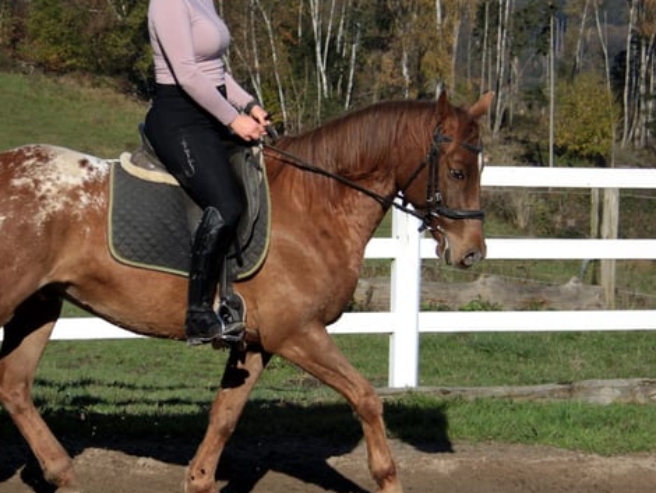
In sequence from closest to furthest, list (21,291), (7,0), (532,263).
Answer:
(21,291) → (532,263) → (7,0)

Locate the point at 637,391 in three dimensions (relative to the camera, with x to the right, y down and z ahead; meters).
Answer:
(2.54, 1.19, 9.30)

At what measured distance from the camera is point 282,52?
47376 millimetres

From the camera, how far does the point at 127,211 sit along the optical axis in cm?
596

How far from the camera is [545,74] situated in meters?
57.2

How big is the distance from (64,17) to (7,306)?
57155 millimetres

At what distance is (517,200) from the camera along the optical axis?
2395 centimetres

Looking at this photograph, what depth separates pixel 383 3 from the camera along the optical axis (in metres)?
49.4

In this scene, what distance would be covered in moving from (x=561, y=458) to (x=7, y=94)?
155ft

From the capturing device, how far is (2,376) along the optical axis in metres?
6.37

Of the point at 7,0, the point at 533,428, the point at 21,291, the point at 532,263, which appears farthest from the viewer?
the point at 7,0

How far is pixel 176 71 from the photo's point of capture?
5.74m

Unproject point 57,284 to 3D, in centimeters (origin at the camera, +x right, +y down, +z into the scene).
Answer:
(-150, 21, 609)

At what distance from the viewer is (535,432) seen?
835 centimetres

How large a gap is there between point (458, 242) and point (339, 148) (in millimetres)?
862

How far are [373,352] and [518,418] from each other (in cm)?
434

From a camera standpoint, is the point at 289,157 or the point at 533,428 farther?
the point at 533,428

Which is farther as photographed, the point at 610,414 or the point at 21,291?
the point at 610,414

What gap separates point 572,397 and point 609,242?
1.47 metres

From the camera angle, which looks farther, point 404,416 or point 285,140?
point 404,416

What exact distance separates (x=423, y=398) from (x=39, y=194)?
13.3ft

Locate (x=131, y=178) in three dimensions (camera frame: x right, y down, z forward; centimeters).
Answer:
(-108, -38, 604)

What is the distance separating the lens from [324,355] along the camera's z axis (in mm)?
6038
